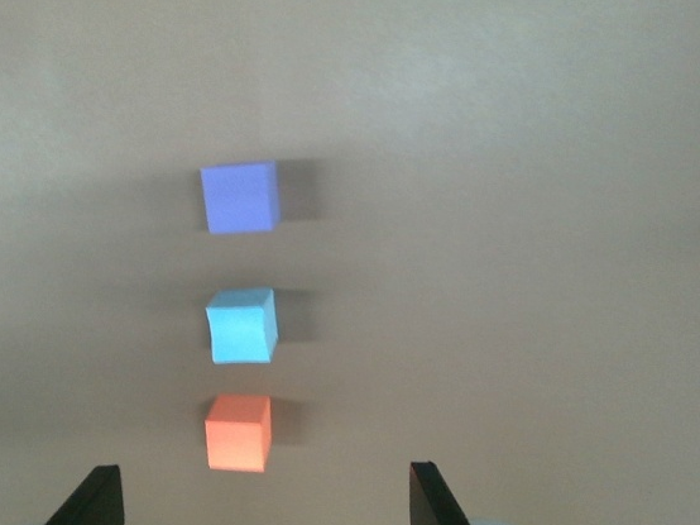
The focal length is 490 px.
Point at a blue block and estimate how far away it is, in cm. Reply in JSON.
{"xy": [240, 315], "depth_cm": 47.9}
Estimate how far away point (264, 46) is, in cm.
45.2
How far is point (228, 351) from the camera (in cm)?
49.4
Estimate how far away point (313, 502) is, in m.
0.62
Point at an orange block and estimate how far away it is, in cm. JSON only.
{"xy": [238, 423], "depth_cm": 52.8}
